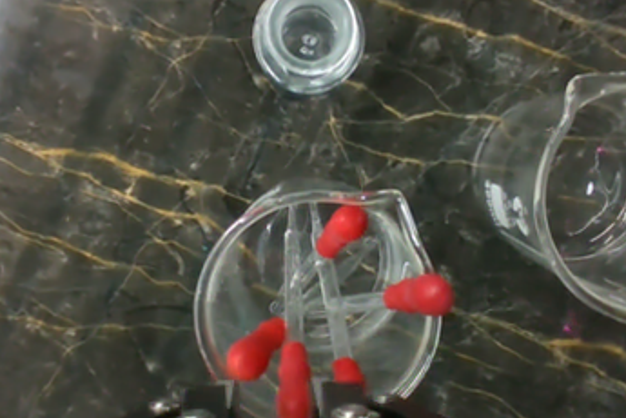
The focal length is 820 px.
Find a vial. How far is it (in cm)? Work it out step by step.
Position in the image: (309, 24)
Edge pixels: (263, 66), (354, 6)
Apparent size = √((354 − 263)² + (66 − 6)²) = 109 px
True size ≈ 4.2 cm
Distance = focal length × true size ÷ apparent size = 820 × 4.2 ÷ 109 = 31.6 cm
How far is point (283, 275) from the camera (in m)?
0.37
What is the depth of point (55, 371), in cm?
39.0
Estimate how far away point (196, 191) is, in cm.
38.4
